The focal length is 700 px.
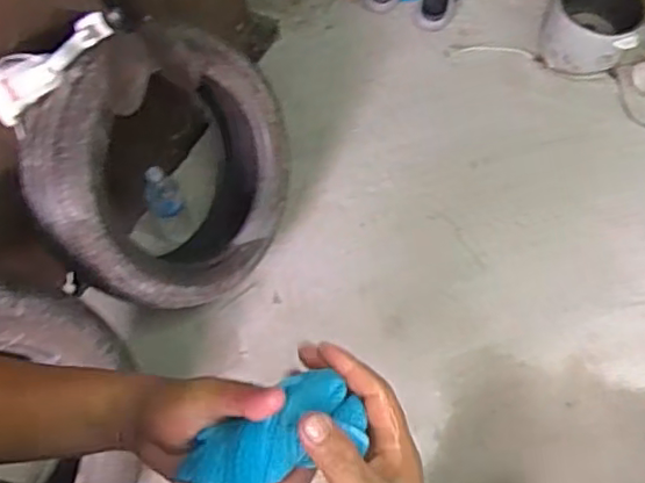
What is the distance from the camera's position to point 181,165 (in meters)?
1.83

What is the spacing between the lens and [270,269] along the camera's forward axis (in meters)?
1.73

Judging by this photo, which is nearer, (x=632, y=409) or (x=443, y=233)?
(x=632, y=409)

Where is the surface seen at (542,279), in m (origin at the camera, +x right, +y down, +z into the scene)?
(0.523, 0.090, 1.682)

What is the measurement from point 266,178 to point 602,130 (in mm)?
970

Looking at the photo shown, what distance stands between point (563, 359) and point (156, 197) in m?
0.98

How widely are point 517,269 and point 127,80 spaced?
3.264 feet

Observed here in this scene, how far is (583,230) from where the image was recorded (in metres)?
1.78

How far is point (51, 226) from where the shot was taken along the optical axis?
1275 mm

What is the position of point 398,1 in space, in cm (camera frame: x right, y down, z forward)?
(22.9, -72.7, 212.3)

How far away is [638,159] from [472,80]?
495mm

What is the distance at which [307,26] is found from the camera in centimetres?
209.0

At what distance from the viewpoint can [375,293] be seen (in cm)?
170.4

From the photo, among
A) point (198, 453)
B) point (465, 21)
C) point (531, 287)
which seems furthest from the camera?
point (465, 21)

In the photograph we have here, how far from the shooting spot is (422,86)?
1.98 meters

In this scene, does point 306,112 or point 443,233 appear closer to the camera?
point 443,233

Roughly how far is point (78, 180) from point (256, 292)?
0.59m

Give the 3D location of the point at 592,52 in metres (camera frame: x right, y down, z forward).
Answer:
(0.719, -0.504, 1.878)

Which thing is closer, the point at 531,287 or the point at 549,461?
the point at 549,461

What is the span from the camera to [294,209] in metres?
1.79

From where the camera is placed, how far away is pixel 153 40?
137.6 centimetres

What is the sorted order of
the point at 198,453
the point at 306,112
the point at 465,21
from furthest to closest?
the point at 465,21 → the point at 306,112 → the point at 198,453

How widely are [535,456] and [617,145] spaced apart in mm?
908
